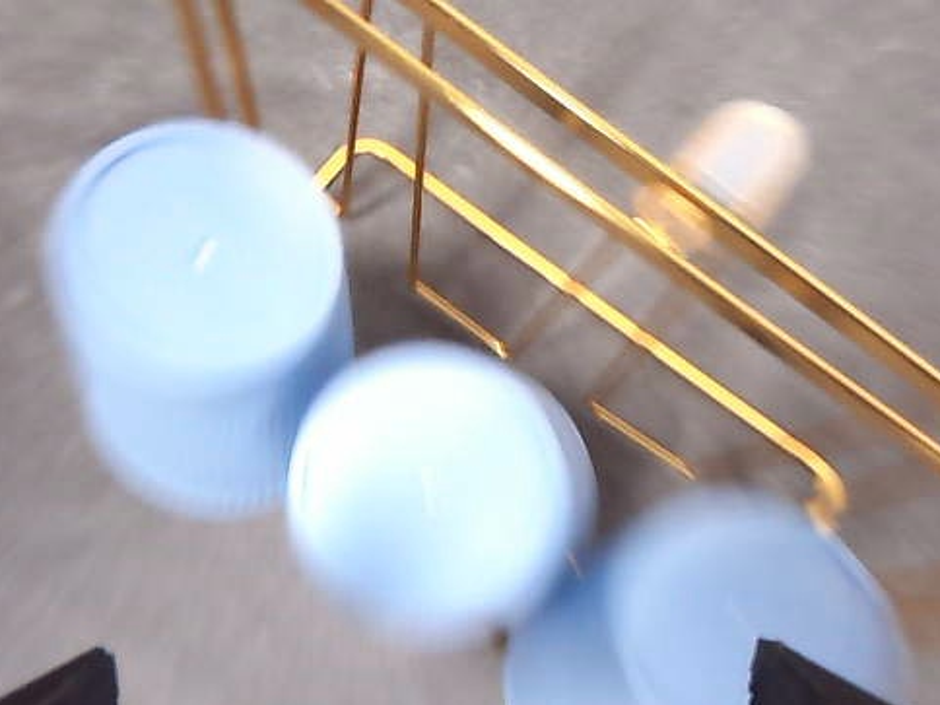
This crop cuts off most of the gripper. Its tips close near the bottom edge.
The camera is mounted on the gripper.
Operator: 1 inch forward along the gripper axis — would that still leave it short of the cupholder near (614,216)? True or false?
Robot: True.
Operator: 4 inches forward along the gripper axis — would that still leave it short of the cups near (434,484)? True or false?
Robot: False.
Operator: What would it take, sideways and vertically, for the arm to point at the cupholder near (614,216)? Answer in inches.
Robot: 1.2 inches right, 2.2 inches up.
Operator: To line the hand up with the cups near (434,484), how far left or right, and how far up or down? Answer in inches.
Robot: 0.1 inches left, 0.2 inches up.
